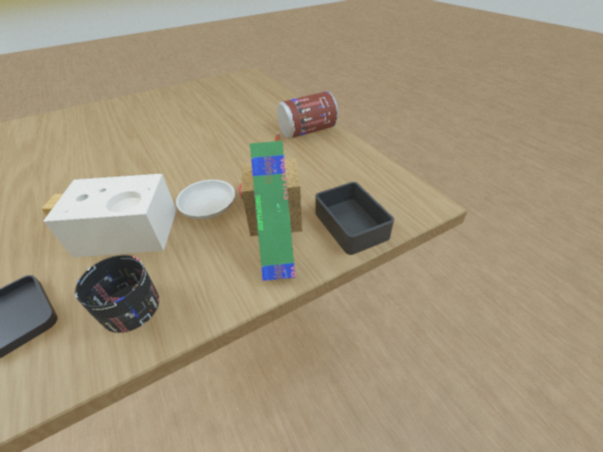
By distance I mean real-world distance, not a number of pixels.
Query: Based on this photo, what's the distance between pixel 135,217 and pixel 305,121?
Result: 373 millimeters
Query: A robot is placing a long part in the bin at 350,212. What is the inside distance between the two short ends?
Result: 97 millimeters
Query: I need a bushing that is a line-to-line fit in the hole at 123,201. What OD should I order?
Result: 45 millimeters
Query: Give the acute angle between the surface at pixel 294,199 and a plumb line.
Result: 0°
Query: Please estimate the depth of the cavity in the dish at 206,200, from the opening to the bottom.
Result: 13 millimeters
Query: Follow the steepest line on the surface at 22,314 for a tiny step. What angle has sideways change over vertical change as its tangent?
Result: 90°
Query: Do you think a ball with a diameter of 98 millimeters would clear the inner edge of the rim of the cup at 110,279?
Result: No
